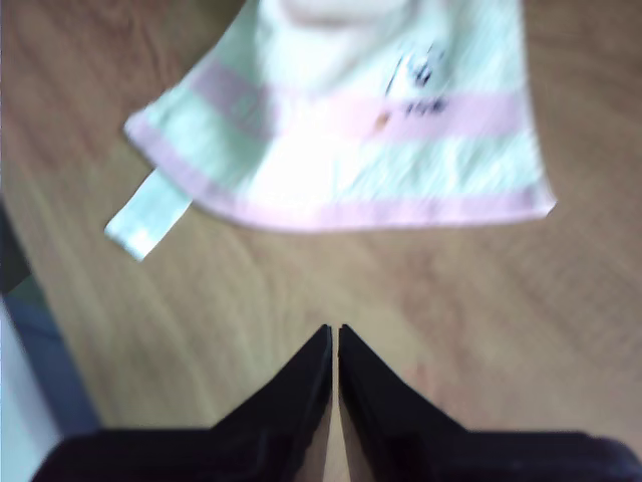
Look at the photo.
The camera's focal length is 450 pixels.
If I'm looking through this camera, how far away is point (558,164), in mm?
200 mm

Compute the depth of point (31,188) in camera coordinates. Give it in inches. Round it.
10 in

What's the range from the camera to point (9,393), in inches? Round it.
8 in

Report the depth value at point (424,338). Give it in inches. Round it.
7 in

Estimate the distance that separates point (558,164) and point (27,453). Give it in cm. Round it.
27 cm

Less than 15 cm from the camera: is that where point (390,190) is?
no

